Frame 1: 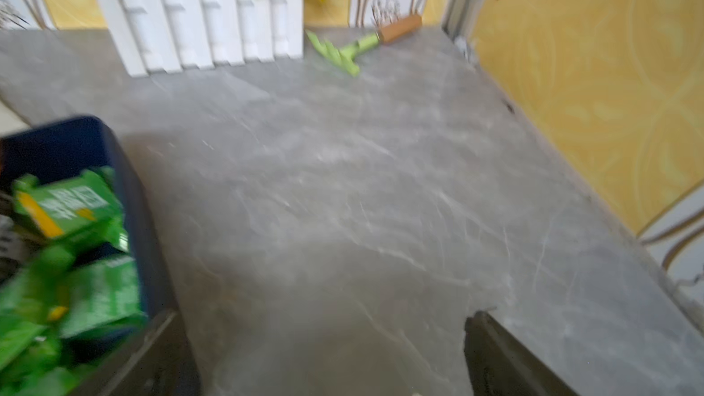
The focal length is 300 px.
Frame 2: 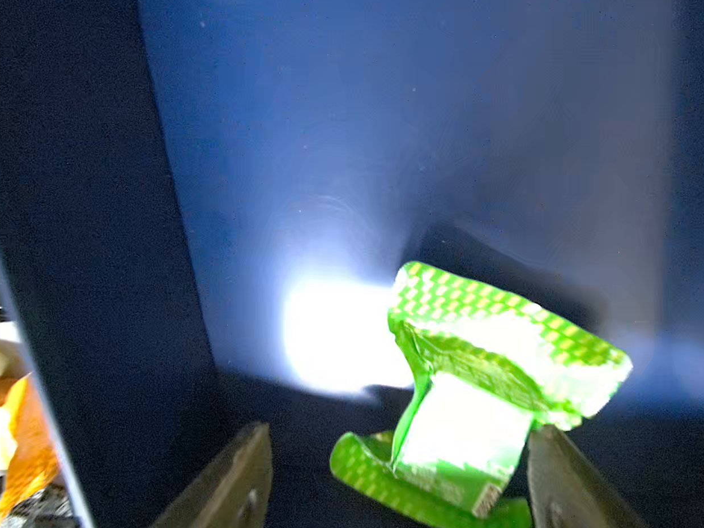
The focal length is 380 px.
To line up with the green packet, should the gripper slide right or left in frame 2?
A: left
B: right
B
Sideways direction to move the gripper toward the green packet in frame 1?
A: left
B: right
A
